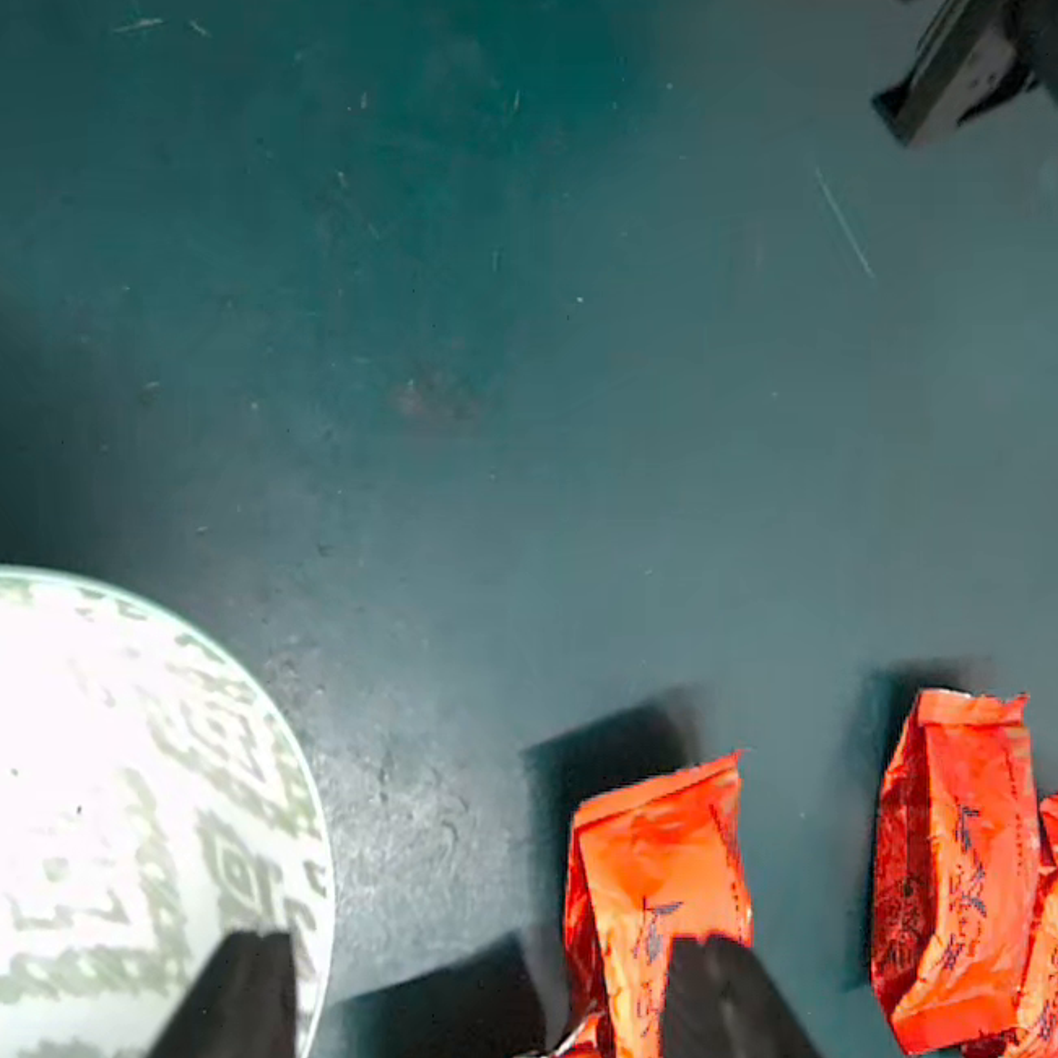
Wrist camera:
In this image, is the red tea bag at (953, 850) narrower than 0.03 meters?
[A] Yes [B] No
B
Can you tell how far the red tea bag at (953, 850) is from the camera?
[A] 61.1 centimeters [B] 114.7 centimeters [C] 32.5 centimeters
C
